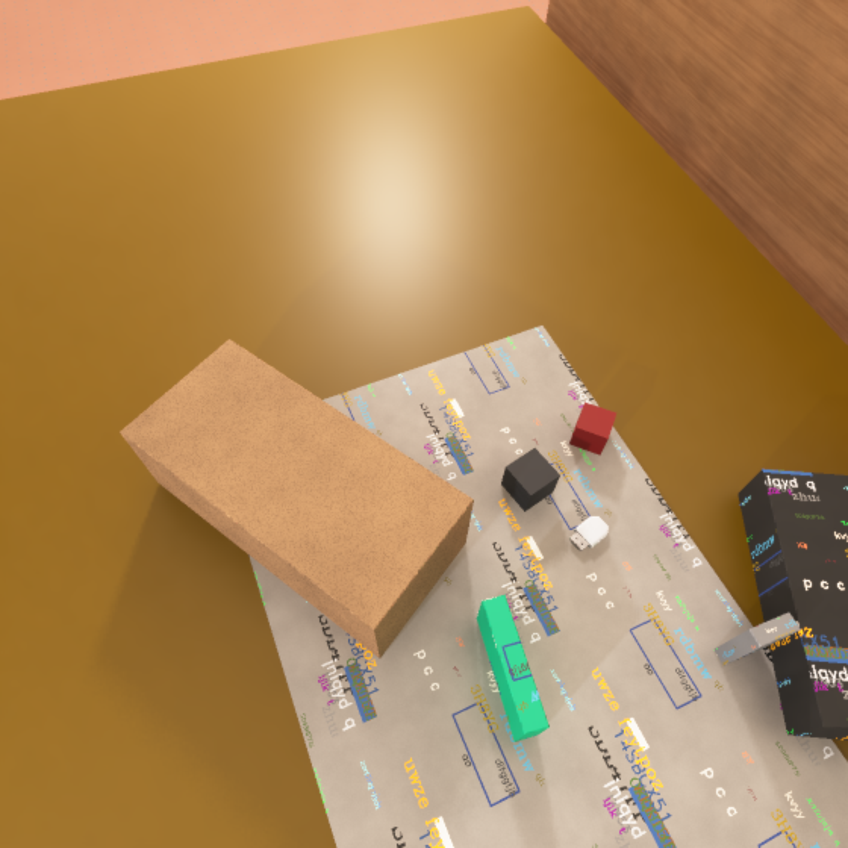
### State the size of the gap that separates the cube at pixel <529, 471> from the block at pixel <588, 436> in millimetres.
45

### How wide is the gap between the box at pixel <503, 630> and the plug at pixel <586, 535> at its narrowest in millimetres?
87

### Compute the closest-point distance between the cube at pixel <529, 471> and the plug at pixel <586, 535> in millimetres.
37

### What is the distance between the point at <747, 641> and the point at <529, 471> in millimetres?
198

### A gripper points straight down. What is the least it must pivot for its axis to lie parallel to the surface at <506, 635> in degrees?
90

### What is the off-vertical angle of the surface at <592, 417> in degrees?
90

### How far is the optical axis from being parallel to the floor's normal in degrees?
32

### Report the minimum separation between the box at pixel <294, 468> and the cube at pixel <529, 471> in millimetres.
59

